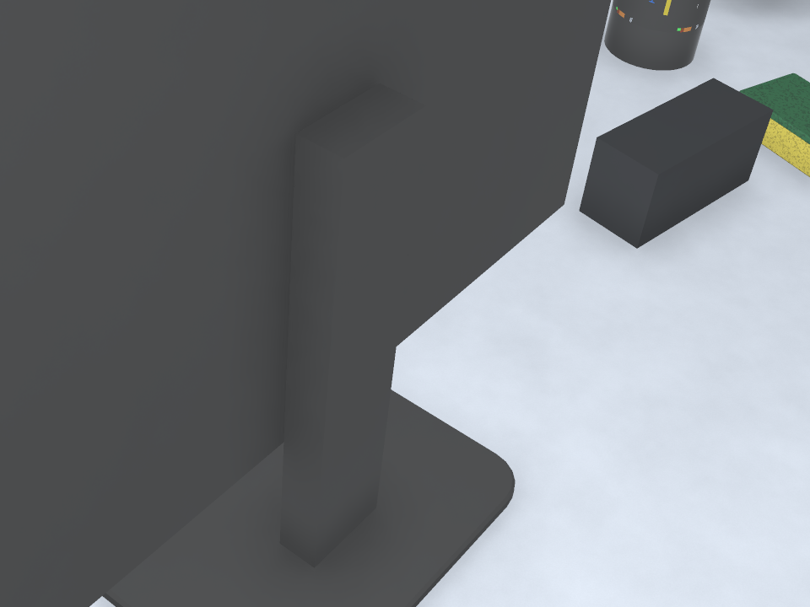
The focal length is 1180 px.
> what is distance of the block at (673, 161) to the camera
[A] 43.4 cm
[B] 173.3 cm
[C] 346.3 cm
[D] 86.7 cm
D
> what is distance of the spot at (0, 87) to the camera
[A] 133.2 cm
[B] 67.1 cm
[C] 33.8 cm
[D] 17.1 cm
C
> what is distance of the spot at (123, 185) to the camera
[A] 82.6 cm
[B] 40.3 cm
B
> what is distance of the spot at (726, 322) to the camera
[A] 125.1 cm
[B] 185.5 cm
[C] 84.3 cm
C
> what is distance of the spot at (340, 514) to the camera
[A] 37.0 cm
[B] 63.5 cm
B
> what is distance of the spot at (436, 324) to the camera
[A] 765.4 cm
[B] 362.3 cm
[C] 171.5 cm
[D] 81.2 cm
D
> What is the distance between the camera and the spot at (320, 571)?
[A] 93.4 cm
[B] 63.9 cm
B
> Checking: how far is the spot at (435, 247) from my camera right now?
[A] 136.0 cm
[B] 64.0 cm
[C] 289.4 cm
B
